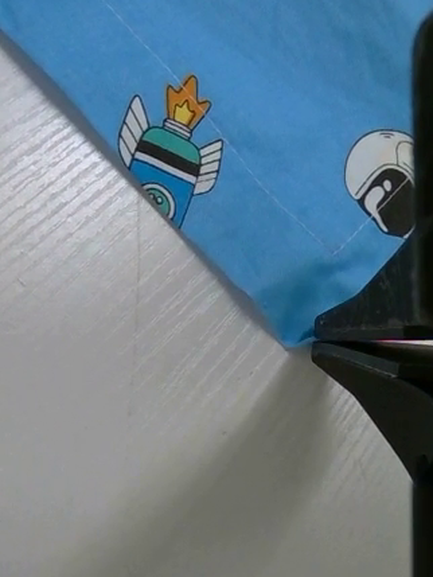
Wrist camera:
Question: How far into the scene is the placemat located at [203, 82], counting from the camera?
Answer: 14.7 centimetres

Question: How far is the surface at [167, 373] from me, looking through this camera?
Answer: 13.2 centimetres

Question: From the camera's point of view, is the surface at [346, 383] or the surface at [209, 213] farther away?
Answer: the surface at [209, 213]

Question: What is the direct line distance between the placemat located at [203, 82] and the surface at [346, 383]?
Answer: 9.0 centimetres

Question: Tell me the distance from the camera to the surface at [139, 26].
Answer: 14.5 centimetres

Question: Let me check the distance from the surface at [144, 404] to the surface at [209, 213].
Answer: 5.2 centimetres

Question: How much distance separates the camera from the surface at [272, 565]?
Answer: 13.1 centimetres

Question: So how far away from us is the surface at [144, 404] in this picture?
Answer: 12.9 centimetres

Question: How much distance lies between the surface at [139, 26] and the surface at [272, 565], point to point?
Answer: 14.5 centimetres

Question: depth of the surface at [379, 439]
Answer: 14.7 centimetres

